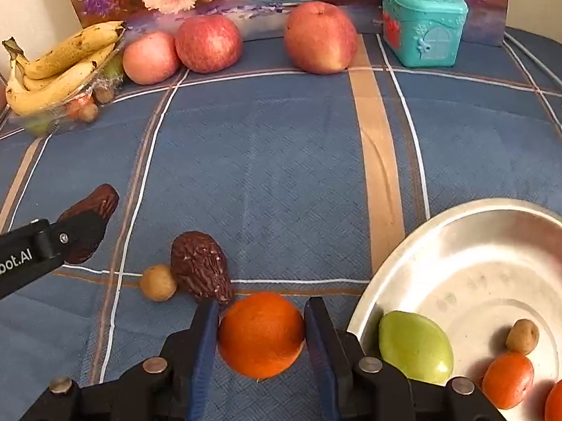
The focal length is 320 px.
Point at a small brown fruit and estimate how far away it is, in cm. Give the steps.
Position in the image: (157, 284)
Edge pixels: (150, 267), (164, 300)
Span in pixels = √((164 − 150)² + (300 − 267)²) = 36 px
Physical span ≈ 2.5 cm
Distance = focal length × physical span ÷ span in pixels = 320 × 2.5 ÷ 36 = 22.2 cm
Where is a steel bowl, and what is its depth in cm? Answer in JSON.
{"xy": [483, 265], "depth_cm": 17.5}
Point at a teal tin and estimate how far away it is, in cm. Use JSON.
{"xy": [423, 15], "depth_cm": 21.6}
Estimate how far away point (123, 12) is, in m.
0.325
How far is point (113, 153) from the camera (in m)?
0.302
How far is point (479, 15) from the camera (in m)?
0.254
